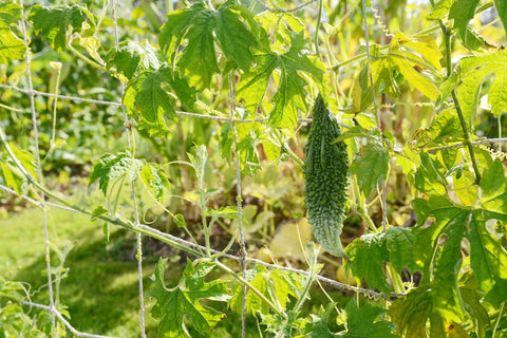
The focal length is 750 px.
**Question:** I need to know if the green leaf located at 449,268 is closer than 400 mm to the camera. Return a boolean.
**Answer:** false

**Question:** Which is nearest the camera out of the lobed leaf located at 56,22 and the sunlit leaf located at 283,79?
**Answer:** The sunlit leaf is closer.

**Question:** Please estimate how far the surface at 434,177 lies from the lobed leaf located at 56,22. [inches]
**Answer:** 19.5 in or so.

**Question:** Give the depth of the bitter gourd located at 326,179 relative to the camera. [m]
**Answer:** Depth: 0.818 m.

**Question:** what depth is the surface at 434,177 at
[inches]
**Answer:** About 33.3 in.

